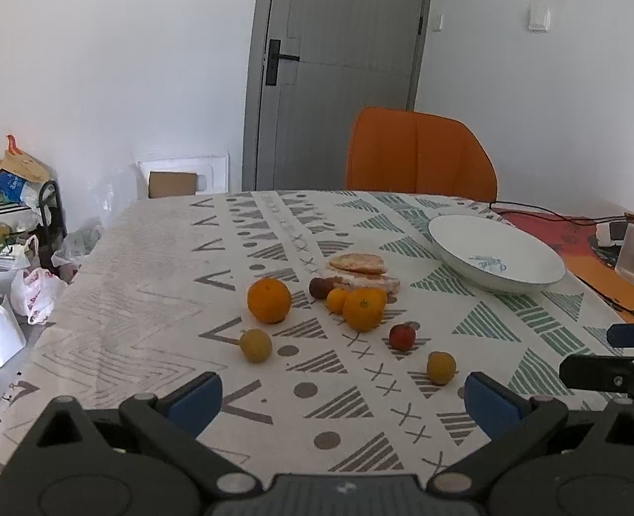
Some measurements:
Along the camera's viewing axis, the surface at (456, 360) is 12.1 inches out.
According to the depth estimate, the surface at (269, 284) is 13.2 inches from the camera.
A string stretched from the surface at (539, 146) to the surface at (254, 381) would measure 48.7 inches.
